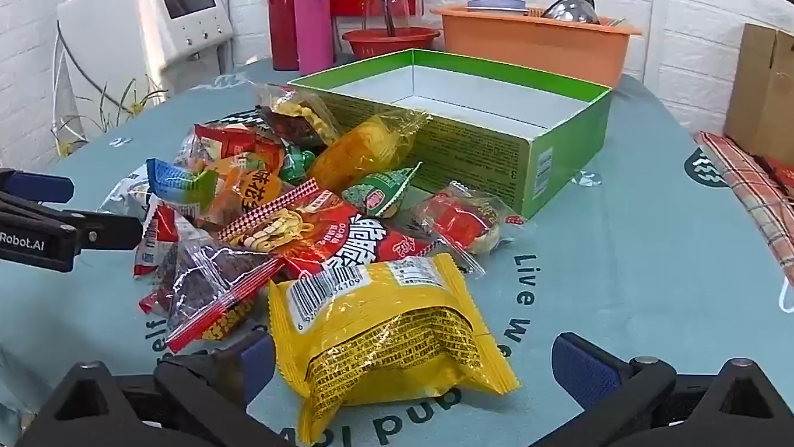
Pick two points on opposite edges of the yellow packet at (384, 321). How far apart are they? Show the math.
Actual size ≈ 6.4 cm
Edge pixels: (369, 264), (405, 400)
Size in pixels = √((405 - 369)² + (400 - 264)²) = 141 px
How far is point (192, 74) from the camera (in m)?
0.864
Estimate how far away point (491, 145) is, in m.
0.297
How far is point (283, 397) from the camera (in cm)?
19.4
